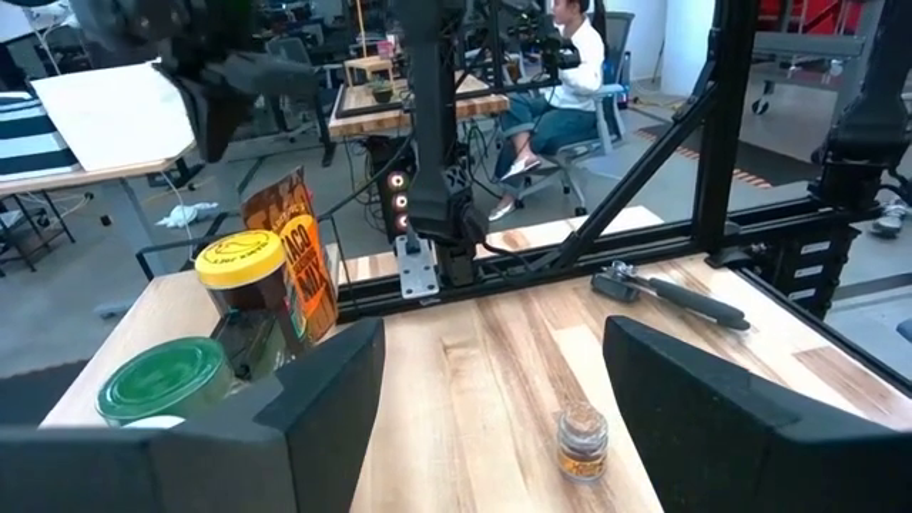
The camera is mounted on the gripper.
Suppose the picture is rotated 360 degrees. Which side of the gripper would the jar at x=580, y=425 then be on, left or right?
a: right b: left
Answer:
a
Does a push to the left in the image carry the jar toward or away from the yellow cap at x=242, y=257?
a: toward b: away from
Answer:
a
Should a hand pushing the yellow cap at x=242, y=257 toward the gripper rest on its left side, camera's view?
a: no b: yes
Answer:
b
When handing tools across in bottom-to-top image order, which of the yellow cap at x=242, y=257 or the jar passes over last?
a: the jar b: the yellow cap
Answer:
b
